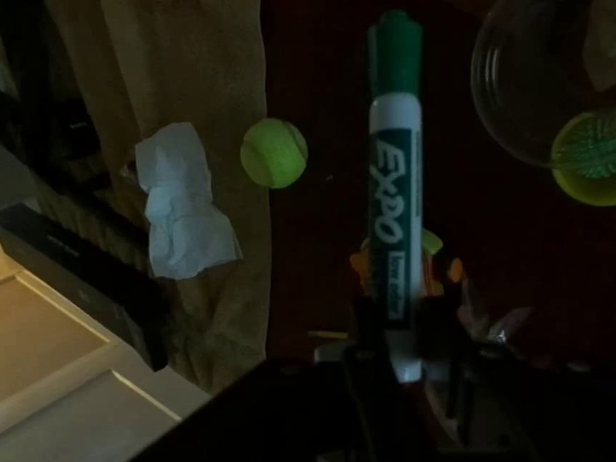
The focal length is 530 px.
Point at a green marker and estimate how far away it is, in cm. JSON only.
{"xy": [393, 37], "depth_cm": 16.4}
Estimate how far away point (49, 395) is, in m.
2.451
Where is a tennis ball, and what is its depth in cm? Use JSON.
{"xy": [272, 153], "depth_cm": 46.4}
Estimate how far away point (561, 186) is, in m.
0.345
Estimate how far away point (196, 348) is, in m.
0.777
